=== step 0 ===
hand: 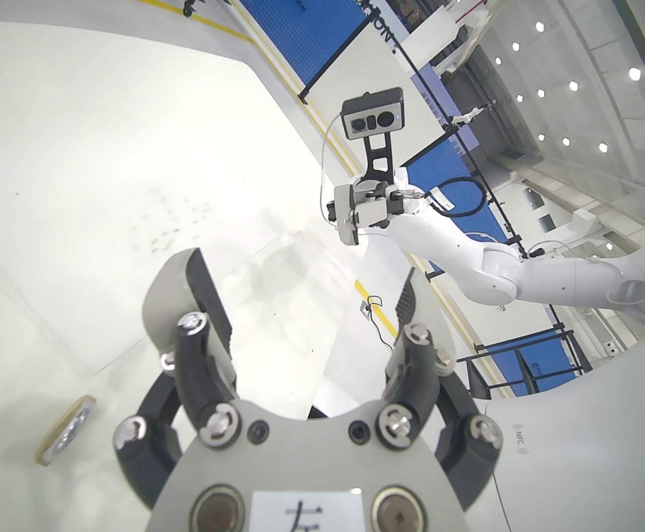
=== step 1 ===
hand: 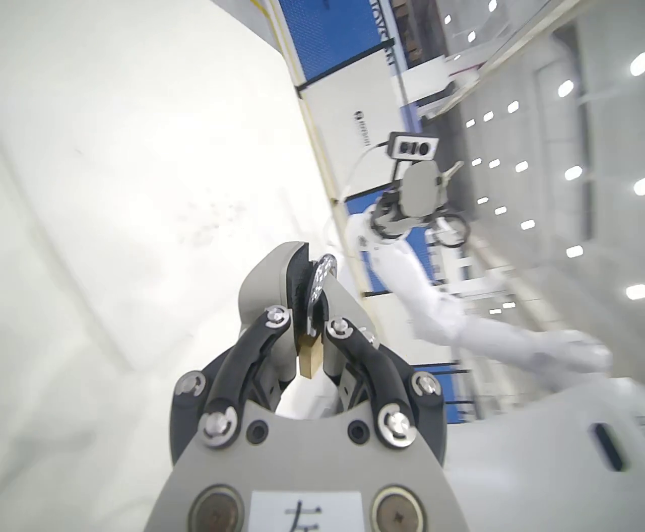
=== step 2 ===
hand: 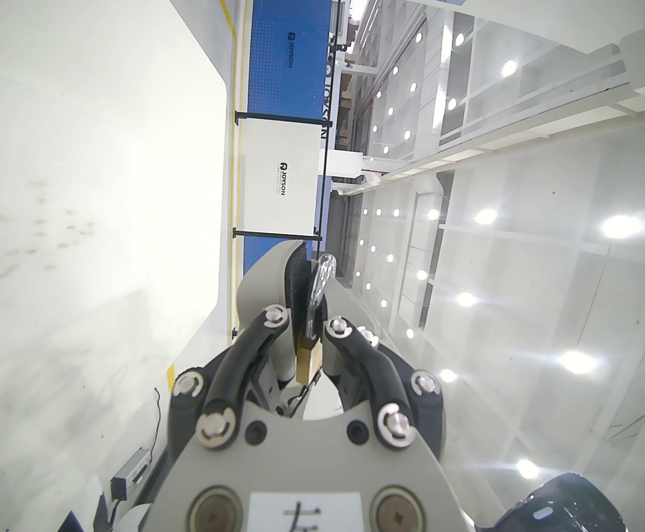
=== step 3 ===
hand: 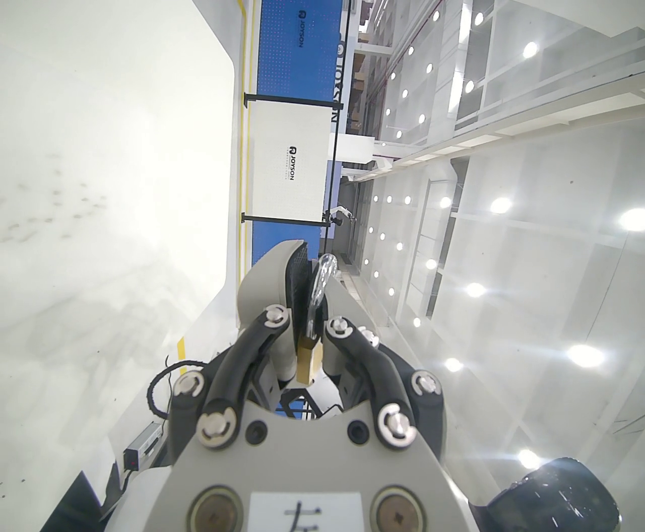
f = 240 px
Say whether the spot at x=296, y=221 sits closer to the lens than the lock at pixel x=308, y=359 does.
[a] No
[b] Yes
a
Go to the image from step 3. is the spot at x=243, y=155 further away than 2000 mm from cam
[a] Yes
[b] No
a
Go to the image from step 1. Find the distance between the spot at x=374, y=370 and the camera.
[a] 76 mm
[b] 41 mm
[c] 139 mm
a
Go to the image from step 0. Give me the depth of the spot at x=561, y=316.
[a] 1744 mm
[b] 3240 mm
b
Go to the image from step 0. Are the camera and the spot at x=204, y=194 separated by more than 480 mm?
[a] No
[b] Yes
a
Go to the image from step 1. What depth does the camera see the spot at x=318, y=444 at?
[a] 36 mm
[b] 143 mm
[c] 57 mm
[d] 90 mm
c
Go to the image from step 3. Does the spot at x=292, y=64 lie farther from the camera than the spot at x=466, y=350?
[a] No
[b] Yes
a
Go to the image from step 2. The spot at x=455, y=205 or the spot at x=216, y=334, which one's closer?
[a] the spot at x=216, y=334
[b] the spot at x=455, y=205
a
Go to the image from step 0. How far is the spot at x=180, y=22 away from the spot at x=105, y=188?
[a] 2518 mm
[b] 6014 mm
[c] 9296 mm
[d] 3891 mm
a
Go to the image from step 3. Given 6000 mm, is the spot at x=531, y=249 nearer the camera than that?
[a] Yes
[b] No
a
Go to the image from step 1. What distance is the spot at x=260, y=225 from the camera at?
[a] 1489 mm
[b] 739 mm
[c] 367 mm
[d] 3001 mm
c
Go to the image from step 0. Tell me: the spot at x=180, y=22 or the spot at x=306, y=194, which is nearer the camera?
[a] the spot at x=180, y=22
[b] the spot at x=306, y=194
b
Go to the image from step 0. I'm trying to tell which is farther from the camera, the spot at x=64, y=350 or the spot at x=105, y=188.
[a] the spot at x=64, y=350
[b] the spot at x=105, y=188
b
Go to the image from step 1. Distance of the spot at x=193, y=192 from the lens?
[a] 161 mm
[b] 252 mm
b
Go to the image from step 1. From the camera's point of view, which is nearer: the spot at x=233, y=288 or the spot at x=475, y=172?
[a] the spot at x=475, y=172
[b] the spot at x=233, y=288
b
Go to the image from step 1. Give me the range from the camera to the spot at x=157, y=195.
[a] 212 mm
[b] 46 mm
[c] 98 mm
a
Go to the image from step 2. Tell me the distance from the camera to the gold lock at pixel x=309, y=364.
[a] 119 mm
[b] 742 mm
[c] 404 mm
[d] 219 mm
a
